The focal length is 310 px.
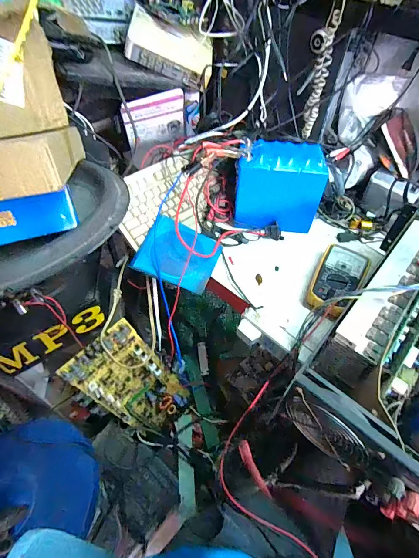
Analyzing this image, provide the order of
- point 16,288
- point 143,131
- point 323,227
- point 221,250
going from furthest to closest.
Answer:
point 143,131 → point 323,227 → point 221,250 → point 16,288

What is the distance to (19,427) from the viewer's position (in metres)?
0.68

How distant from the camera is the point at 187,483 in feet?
2.37

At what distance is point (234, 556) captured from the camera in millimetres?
435

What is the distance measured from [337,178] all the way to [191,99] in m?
0.44

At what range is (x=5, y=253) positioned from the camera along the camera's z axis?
14.71 inches

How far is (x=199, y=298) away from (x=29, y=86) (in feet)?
2.07

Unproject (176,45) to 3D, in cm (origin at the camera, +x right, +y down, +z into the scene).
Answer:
(-7.4, -53.7, 70.2)

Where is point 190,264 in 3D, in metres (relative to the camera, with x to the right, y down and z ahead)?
(-0.036, -0.031, 0.628)

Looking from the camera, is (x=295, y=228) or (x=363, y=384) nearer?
(x=363, y=384)

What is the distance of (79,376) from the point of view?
0.61 metres

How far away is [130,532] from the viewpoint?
0.68 meters

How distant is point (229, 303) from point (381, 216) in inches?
18.22

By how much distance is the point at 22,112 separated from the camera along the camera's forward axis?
17.26 inches

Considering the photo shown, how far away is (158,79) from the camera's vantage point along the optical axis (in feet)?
2.34

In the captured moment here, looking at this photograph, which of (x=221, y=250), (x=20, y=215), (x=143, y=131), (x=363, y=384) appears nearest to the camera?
(x=20, y=215)

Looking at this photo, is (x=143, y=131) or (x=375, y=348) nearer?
(x=375, y=348)

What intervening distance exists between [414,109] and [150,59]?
2.026 feet

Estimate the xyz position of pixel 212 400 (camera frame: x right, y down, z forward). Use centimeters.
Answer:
(1.1, 33.1, 85.5)

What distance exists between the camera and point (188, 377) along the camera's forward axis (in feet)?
2.83

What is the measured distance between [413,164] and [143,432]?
2.990 feet

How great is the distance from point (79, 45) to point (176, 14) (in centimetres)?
23.0

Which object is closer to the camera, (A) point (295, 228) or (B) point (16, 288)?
(B) point (16, 288)
